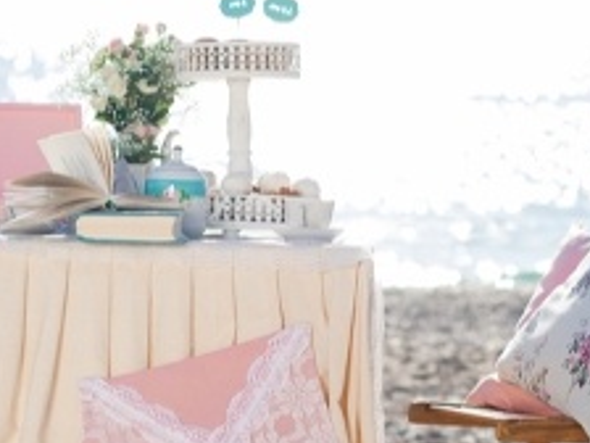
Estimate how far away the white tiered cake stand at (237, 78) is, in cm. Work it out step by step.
Edge pixels: (237, 38), (237, 193)
Real span ≈ 31.6 cm
Apparent span = 193 − 38 = 155 px
Focal length ≈ 1870 px
Distance from the camera = focal length × real span ÷ apparent span = 1870 × 31.6 ÷ 155 = 381.2 cm
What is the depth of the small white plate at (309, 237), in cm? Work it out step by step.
Edge pixels: (277, 235), (338, 234)
Real span ≈ 12.4 cm
Apparent span = √((338 − 277)² + (235 − 234)²) = 61 px
Distance from the camera = focal length × real span ÷ apparent span = 1870 × 12.4 ÷ 61 = 380.1 cm
